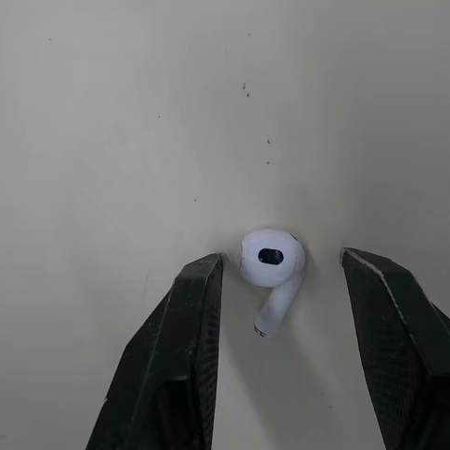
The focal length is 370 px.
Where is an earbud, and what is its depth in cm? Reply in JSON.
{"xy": [273, 262], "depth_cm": 9.8}
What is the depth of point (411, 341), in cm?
6.2
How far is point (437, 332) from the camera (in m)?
0.06
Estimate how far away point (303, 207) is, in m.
0.10
